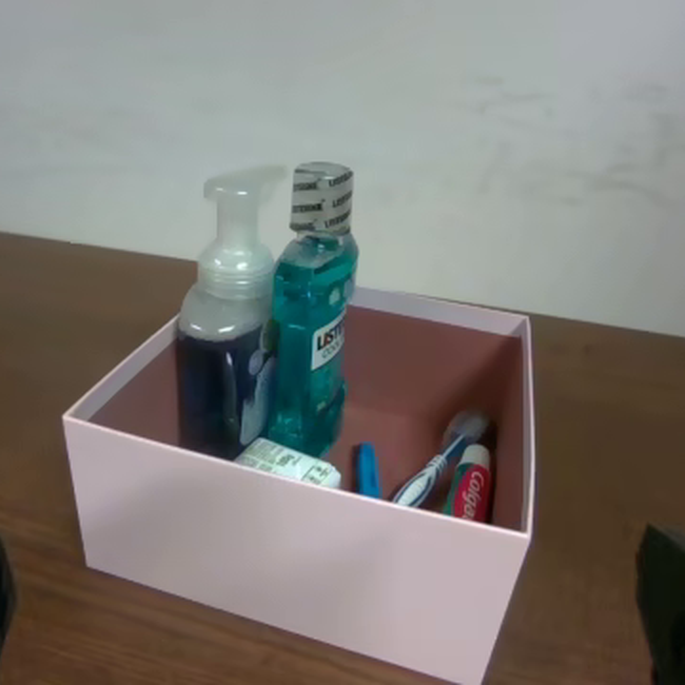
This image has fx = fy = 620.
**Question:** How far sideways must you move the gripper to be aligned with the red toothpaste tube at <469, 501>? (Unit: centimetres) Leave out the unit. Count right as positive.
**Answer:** 8.8

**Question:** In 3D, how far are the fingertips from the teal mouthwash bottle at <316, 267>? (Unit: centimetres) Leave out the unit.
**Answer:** 23.1

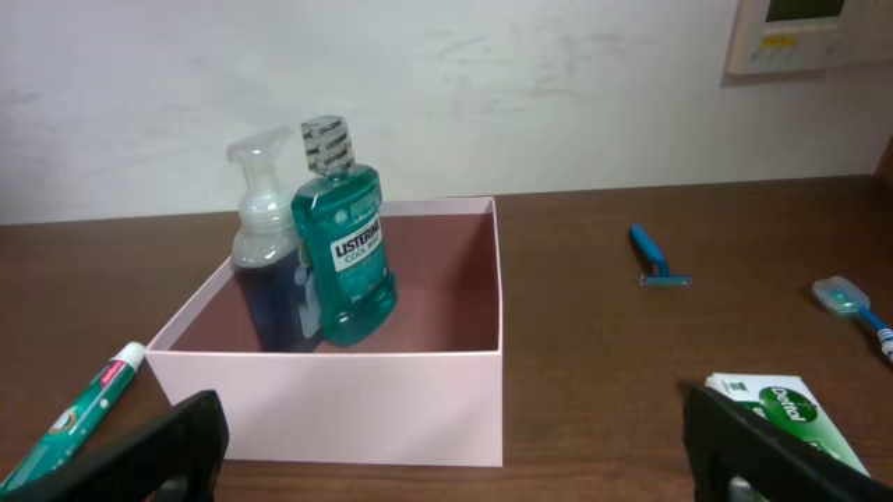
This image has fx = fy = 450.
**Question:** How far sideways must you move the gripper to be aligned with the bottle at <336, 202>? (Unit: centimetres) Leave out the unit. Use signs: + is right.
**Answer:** -7.5

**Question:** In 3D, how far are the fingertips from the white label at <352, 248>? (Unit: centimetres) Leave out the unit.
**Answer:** 25.1

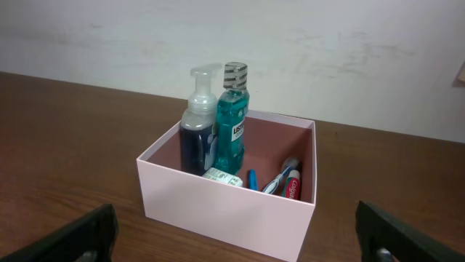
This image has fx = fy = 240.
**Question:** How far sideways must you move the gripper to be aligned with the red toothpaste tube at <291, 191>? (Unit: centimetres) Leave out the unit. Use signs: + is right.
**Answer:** 8.8

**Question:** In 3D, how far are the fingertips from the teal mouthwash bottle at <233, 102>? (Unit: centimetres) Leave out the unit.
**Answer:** 23.1

